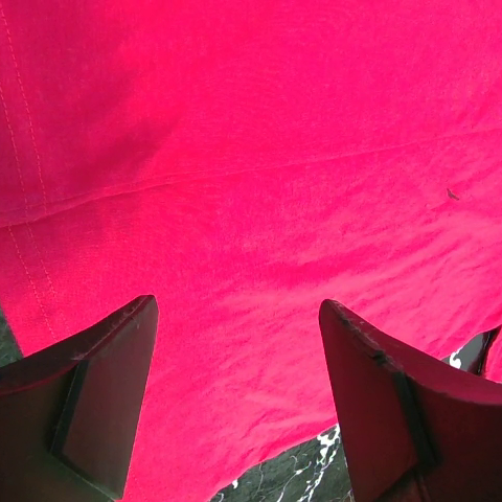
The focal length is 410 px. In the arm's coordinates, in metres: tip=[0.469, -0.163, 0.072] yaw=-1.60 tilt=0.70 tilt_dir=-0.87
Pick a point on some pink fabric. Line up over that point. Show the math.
Pink fabric: at (243, 161)
Spot straight below the gripper: (176, 254)
Error right in the image ≈ 0.034 m
Error up in the image ≈ 0.041 m
Image right, in the arm's axes = (cos(yaw), sin(yaw)) = (cos(-1.60), sin(-1.60)) = (-0.029, -1.000)
Image up, in the arm's axes = (-sin(yaw), cos(yaw)) = (1.000, -0.029)
Move = error right × image right + error up × image up = 0.034 × (-0.029, -1.000) + 0.041 × (1.000, -0.029) = (0.040, -0.035) m
Target = tip + move = (0.469, -0.163) + (0.040, -0.035) = (0.509, -0.198) m
Length of the move = √(0.040² + (-0.035)²) = 0.053 m
Already lined up (within 0.02 m)? 0.053 ≥ 0.02, so no
